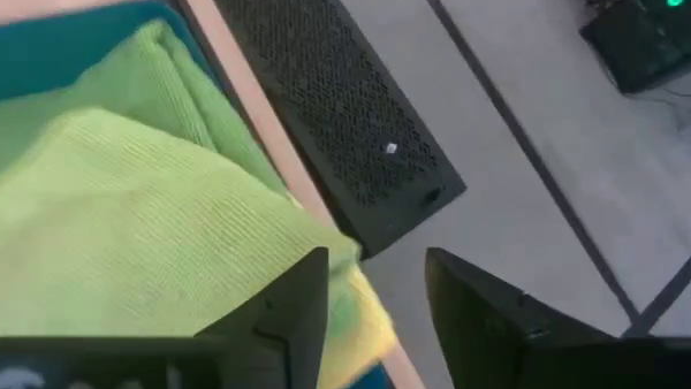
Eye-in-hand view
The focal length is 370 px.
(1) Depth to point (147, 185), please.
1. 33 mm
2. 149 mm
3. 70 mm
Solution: 2
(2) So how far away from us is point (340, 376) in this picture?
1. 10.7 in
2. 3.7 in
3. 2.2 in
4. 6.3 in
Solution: 4
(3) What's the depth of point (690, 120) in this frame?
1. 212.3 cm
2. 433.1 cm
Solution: 1
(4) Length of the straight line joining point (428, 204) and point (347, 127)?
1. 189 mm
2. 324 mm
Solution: 1
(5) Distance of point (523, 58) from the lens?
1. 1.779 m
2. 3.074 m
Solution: 1
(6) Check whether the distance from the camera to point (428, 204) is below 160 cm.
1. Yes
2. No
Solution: 1
